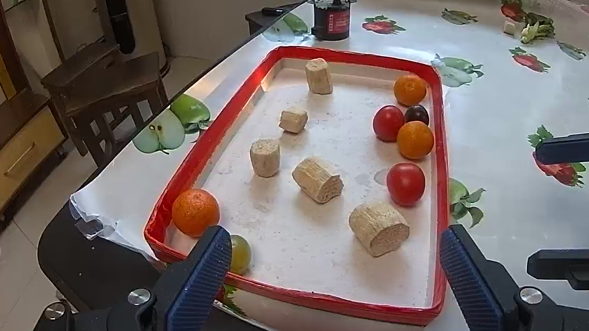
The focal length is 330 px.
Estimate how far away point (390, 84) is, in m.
0.396
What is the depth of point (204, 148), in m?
0.271
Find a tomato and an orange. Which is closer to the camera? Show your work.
Tomato: pixel (405, 178), depth ≈ 24.8 cm
Orange: pixel (196, 207), depth ≈ 21.2 cm
Comparison: 21.2 < 24.8
Closer to the camera: orange
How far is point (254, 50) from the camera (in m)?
0.430
